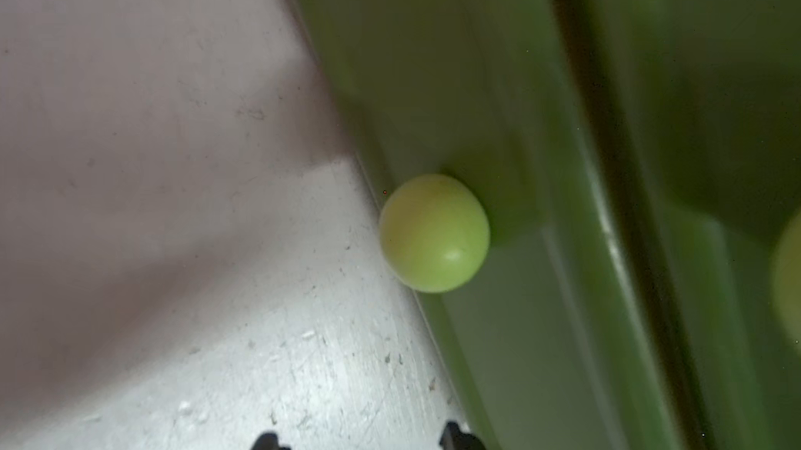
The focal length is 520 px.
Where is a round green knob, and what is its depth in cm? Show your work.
Location: (435, 225)
Edges: (407, 180), (459, 284)
Size in the image = √((459 − 407)² + (284 − 180)²) = 116 px
Actual size ≈ 2.4 cm
Distance from the camera = focal length × actual size / size in the image = 520 × 2.4 / 116 = 10.8 cm
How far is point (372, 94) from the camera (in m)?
0.124
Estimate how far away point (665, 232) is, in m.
0.086
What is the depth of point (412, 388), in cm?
16.6
